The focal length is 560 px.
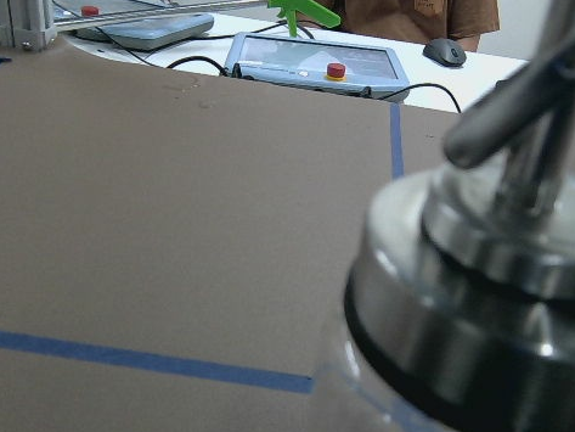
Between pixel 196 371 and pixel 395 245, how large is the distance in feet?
0.69

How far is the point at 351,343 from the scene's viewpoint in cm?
9.1

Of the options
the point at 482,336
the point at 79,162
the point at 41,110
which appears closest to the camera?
the point at 482,336

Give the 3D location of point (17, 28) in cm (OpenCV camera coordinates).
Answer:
(-27.3, -19.1, 58.4)

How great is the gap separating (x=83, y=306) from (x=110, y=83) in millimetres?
324

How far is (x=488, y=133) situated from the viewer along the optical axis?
76mm

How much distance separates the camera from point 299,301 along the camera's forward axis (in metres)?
0.32

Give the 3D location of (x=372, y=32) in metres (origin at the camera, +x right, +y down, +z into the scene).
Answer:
(0.225, -0.487, 1.462)

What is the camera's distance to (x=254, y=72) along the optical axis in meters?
0.85

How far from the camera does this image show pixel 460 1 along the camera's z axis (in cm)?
139.8

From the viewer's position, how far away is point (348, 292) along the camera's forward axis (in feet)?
0.30

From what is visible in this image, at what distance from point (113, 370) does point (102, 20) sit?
2.624ft

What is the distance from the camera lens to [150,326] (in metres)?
0.29

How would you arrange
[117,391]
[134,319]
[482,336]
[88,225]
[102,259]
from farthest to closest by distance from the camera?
[88,225], [102,259], [134,319], [117,391], [482,336]

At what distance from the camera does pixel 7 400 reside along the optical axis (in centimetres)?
24.9

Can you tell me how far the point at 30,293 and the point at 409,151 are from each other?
0.33 metres

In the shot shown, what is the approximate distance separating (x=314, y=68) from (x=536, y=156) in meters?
0.85

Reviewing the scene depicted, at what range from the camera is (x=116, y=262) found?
0.33m

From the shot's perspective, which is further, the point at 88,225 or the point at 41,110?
the point at 41,110

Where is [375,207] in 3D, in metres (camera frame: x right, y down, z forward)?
(0.014, -0.001, 0.090)

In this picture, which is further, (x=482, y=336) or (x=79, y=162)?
(x=79, y=162)

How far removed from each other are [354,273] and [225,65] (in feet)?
2.77

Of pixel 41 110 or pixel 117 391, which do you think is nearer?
pixel 117 391
